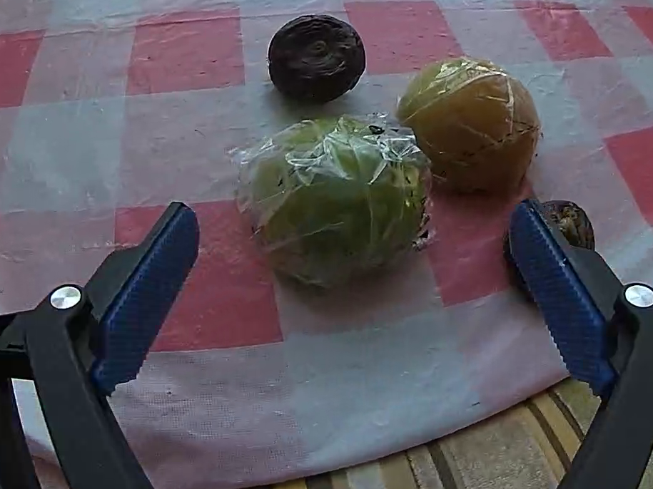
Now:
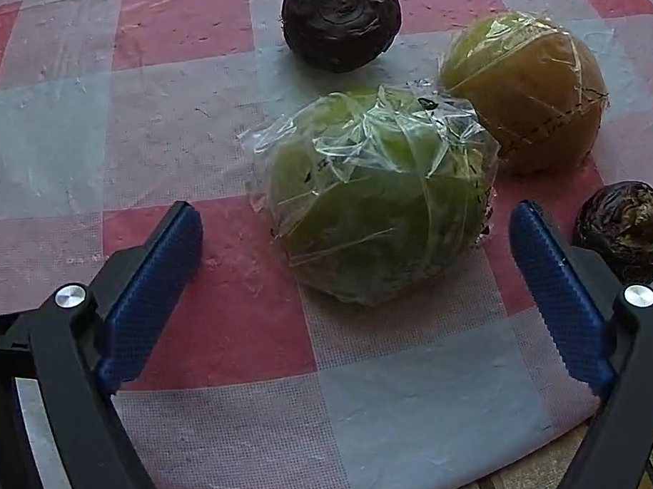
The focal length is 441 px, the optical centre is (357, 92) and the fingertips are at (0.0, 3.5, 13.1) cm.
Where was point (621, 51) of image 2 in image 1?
[569, 90]
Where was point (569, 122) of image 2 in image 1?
[500, 149]
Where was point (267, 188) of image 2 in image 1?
[250, 193]
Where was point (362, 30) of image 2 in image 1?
[331, 71]
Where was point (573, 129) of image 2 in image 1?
[505, 155]
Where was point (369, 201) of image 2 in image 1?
[325, 201]
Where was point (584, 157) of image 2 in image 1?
[520, 180]
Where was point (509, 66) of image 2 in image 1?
[450, 102]
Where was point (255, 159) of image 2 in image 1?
[242, 170]
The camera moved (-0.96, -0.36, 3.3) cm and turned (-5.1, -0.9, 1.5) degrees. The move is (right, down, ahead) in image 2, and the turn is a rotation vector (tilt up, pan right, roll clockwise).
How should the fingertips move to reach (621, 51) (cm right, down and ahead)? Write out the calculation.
In image 1: (569, 90)
Lens distortion: too large to triangulate
Depth ≈ 18.6 cm
Right of the camera ≈ 12.8 cm
Down from the camera ≈ -2.0 cm
From the fingertips = (right, down, depth) − fingertips = (12.8, -2.0, 18.6) − (0.0, 3.5, 13.1) = (12.8, -5.5, 5.5) cm
Between the fingers? no
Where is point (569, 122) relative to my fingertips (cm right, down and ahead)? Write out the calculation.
In image 1: (500, 149)
Lens distortion: too large to triangulate
Depth ≈ 12.8 cm
Right of the camera ≈ 6.7 cm
Down from the camera ≈ 1.0 cm
From the fingertips = (right, down, depth) − fingertips = (6.7, 1.0, 12.8) − (0.0, 3.5, 13.1) = (6.7, -2.5, -0.3) cm
Between the fingers? no
